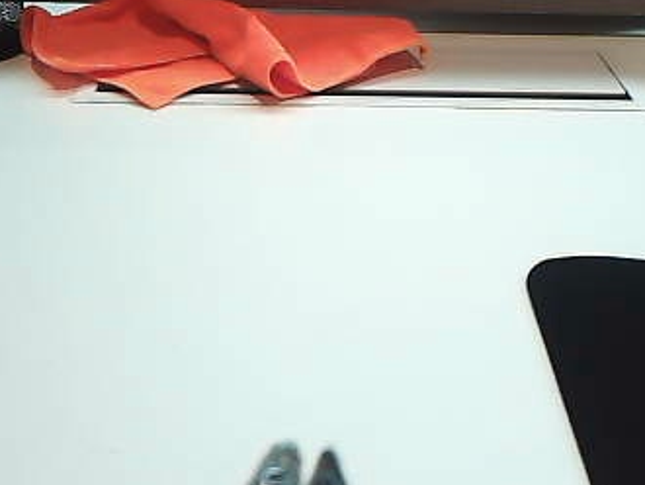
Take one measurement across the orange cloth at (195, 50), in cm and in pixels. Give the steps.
Physical span ≈ 25.4 cm
Endpoints: (23, 25), (361, 75)
Apparent span = √((361 − 23)² + (75 − 25)²) = 342 px
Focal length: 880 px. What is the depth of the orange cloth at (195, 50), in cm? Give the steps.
Distance = focal length × physical span / apparent span = 880 × 25.4 / 342 = 65.4 cm
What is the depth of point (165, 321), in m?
0.386
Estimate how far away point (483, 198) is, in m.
0.492
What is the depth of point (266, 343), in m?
0.374
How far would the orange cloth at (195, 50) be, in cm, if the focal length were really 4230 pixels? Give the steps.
Distance = focal length × physical span / apparent span = 4230 × 25.4 / 342 = 314.2 cm
